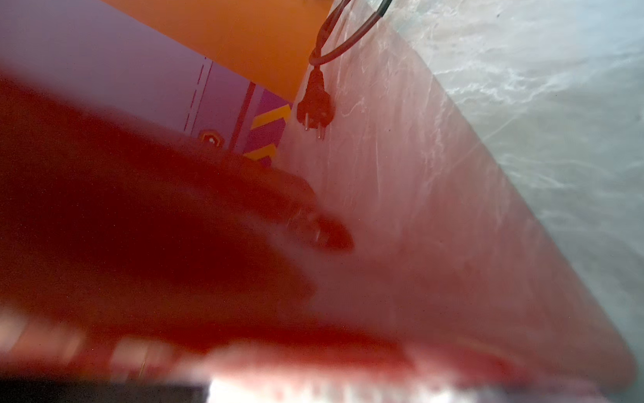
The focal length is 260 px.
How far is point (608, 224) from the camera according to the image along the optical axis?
0.227 ft

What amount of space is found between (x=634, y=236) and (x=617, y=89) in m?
0.05

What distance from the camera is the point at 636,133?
0.235ft

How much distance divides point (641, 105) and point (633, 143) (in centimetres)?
1.2

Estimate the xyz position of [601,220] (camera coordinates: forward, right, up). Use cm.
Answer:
(7.1, 7.9, -0.5)

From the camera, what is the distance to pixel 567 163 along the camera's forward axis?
0.269ft

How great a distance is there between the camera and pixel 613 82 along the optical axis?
0.08m

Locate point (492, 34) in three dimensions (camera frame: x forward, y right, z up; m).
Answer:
(0.128, 0.086, 0.079)

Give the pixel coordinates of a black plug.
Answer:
[315, 105]

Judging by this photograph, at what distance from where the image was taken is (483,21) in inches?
5.35

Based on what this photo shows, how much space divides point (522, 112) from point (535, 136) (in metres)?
0.01

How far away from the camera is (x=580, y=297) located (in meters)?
0.07

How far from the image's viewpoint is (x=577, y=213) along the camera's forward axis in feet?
0.25

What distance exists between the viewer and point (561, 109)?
8.9 cm

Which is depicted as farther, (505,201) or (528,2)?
(528,2)

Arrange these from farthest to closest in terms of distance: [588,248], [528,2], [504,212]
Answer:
[528,2] > [504,212] > [588,248]

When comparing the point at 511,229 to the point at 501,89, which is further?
the point at 501,89

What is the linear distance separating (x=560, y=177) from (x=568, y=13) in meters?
0.07
